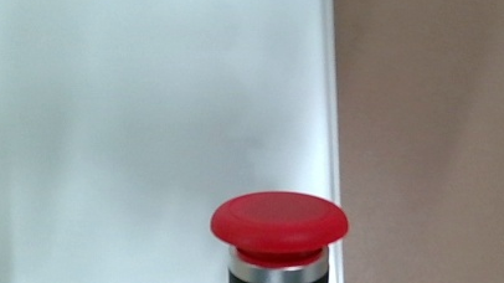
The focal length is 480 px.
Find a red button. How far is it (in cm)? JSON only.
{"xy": [277, 229], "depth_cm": 13.0}
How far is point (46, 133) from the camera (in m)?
0.317
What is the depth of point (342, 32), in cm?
37.6
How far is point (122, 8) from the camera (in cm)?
31.8
